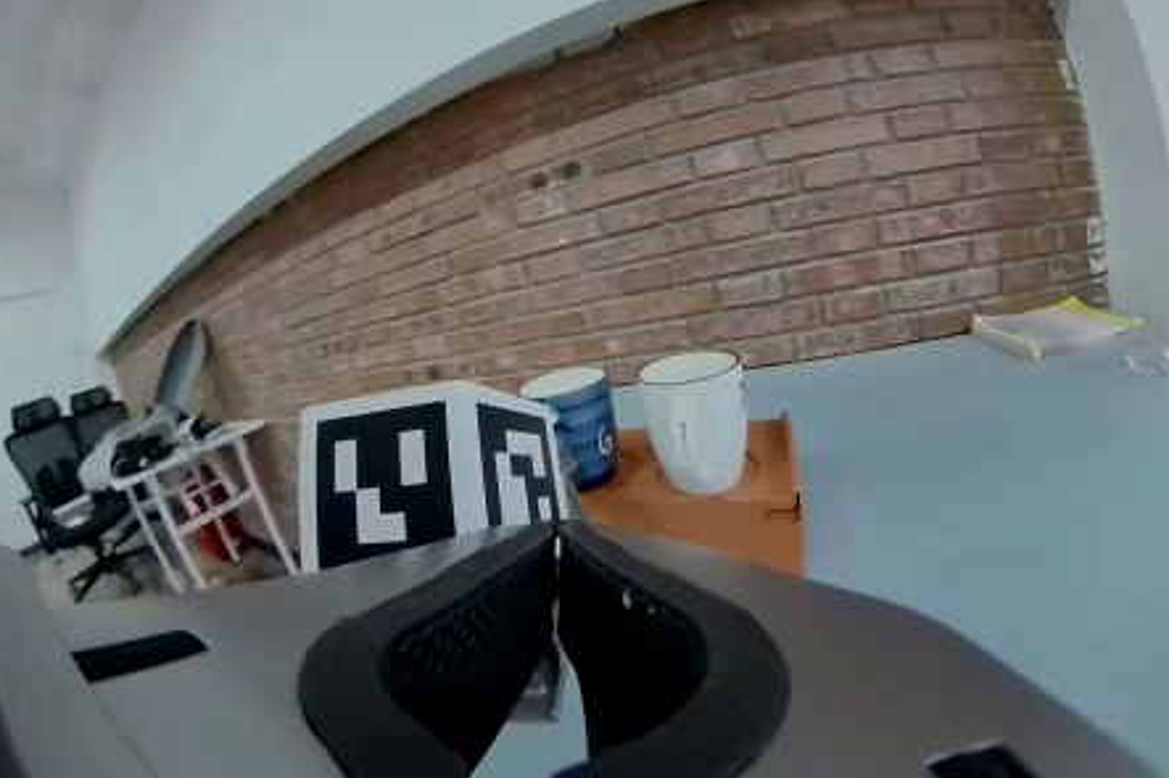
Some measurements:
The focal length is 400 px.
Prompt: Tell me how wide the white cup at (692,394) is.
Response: 7 cm

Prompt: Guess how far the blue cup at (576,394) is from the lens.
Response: 30 cm

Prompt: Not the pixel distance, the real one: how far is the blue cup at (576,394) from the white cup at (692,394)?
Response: 9 cm

